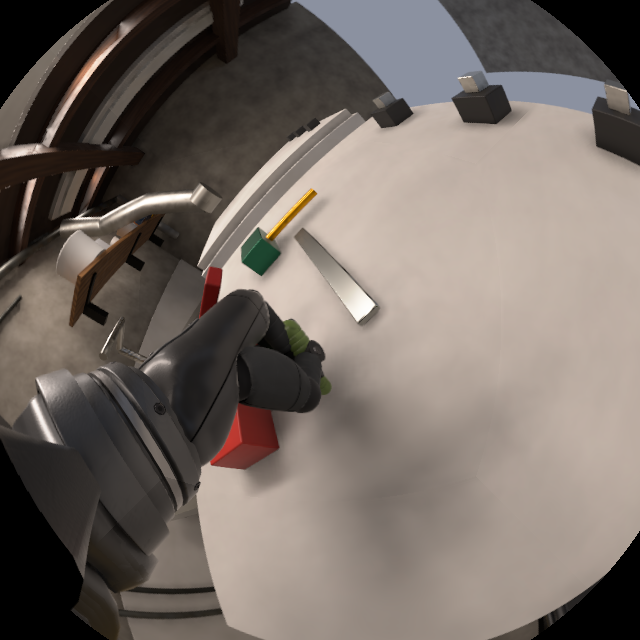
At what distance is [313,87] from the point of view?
1.904 metres

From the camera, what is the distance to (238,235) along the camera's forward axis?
0.842m

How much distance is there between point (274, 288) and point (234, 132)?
298.7 centimetres

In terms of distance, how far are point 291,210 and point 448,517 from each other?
18.71 inches

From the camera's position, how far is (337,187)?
39.8 cm

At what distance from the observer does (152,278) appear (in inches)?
82.13

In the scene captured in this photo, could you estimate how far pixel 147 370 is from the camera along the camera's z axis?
66 mm

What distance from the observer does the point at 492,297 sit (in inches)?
5.20

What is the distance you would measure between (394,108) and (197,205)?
138.7cm

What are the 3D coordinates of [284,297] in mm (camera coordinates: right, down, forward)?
(-51, -32, 327)

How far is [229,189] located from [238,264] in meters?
2.616

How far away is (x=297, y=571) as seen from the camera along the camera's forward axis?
114mm

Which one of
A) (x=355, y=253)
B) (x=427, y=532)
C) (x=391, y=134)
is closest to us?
(x=427, y=532)

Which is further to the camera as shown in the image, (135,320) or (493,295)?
(135,320)

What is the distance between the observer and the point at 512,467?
0.078 meters

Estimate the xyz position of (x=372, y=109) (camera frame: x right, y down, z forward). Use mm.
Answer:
(747, -2996, 2259)

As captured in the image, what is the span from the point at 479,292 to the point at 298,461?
20.5 centimetres

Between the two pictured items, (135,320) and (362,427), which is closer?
(362,427)

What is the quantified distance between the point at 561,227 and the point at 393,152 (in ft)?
1.072

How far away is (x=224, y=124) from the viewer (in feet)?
6.359

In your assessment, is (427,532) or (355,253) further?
(355,253)

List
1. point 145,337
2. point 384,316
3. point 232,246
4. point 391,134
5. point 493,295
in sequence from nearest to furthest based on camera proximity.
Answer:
point 493,295
point 384,316
point 391,134
point 232,246
point 145,337

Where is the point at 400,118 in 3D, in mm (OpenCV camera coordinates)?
(187, -468, 369)
